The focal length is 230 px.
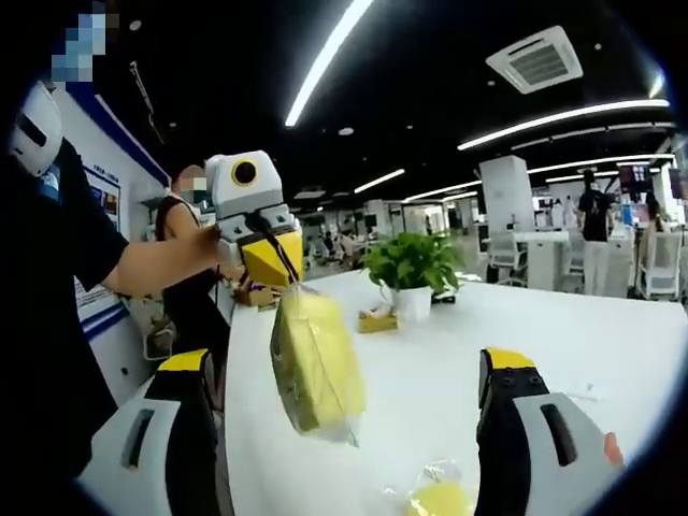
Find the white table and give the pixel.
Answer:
(602, 355)

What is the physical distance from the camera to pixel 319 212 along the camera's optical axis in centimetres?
591.7

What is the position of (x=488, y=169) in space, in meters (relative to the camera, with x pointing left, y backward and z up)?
(-3.490, -4.468, 2.066)

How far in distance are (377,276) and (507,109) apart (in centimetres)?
367.7

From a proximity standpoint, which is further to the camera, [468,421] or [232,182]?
[468,421]

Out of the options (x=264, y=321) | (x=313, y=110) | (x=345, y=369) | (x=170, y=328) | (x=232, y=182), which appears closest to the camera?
(x=345, y=369)

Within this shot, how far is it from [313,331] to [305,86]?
7.985 ft

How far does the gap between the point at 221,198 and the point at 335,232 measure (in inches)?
224.10

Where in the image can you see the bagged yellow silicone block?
(312, 366)

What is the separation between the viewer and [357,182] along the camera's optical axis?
570.2 centimetres

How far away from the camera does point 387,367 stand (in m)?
0.519

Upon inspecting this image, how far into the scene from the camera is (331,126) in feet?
10.375

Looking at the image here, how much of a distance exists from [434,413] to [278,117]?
3310mm

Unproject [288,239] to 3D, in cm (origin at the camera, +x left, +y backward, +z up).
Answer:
(4.2, -16.6, 1.1)

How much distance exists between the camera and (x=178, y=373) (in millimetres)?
70

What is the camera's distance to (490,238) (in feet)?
9.989

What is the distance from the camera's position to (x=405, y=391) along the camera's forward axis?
1.332ft

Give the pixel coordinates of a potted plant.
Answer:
(406,275)

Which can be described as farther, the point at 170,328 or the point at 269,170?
the point at 170,328

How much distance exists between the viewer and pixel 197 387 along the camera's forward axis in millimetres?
65
